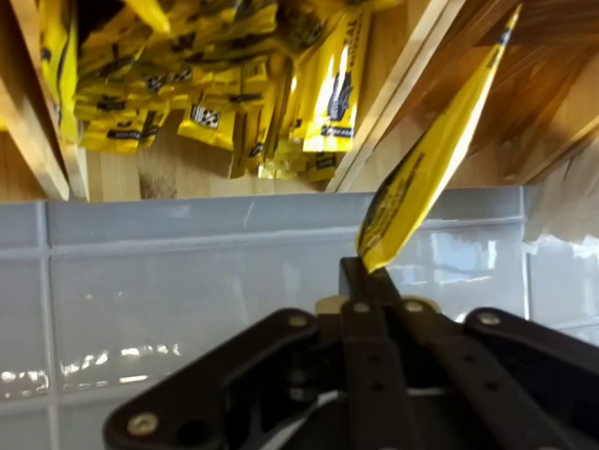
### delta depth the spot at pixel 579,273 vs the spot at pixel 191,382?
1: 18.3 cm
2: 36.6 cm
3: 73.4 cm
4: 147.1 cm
2: 36.6 cm

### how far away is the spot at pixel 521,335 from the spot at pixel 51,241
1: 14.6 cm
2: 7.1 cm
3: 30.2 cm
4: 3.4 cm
3: 30.2 cm

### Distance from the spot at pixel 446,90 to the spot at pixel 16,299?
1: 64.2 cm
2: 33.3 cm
2: 33.3 cm

